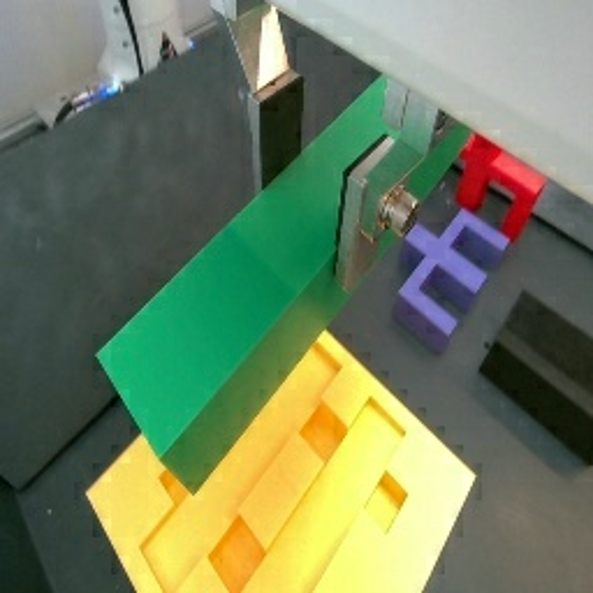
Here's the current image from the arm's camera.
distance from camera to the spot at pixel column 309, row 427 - 345 mm
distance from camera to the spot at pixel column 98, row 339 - 379 mm
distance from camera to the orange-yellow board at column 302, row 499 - 297 mm
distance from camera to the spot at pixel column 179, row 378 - 123 mm
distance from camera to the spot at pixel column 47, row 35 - 625 mm
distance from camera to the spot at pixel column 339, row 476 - 309 mm
